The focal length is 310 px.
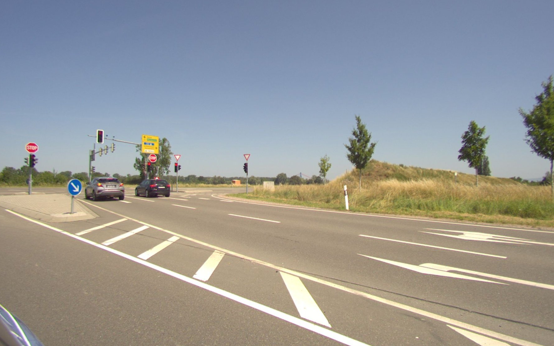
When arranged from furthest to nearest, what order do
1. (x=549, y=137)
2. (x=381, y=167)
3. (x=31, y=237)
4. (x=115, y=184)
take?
(x=381, y=167) > (x=115, y=184) > (x=549, y=137) > (x=31, y=237)

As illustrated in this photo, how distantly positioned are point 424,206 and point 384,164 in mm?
40786

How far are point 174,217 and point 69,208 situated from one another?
5.72m

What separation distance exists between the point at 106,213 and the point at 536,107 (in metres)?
20.1

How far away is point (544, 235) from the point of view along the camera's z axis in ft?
25.6

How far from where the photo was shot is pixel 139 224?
32.1ft

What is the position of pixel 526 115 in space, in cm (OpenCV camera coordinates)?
(1174, -262, 1512)

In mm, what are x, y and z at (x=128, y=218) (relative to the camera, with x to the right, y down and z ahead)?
(-5512, 1645, 11232)

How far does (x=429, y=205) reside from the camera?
14.7m

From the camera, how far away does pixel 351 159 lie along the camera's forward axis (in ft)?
71.0

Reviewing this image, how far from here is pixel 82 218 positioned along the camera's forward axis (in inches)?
422

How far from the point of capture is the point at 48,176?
4804 cm

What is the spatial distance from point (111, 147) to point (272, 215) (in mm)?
39686

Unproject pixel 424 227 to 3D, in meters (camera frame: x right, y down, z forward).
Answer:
(4.23, 1.53, 9.06)

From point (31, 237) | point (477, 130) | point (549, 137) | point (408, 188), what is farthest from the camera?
point (477, 130)

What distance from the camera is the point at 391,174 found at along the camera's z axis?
45.3 m

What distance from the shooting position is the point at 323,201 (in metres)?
19.4

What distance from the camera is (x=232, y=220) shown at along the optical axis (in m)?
10.7

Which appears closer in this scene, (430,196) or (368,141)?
(430,196)

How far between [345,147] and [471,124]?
10.8 meters

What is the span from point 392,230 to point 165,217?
26.3ft

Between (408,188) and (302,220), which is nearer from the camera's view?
(302,220)

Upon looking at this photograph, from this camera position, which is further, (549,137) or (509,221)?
(549,137)
